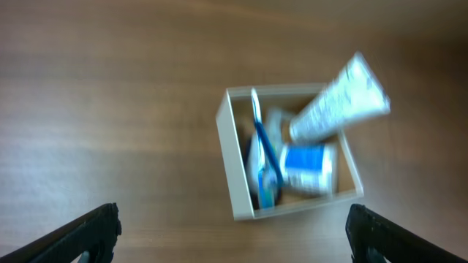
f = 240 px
Q1. Measure the sideways offset of the box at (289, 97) from the jaws.
A) right: 9.3 cm
B) left: 9.3 cm
A1. A)

Q2. How far must the end effector move forward until its tips are level with the box?
A) 31.7 cm
B) 12.3 cm
C) 19.8 cm
D) 50.7 cm
A2. A)

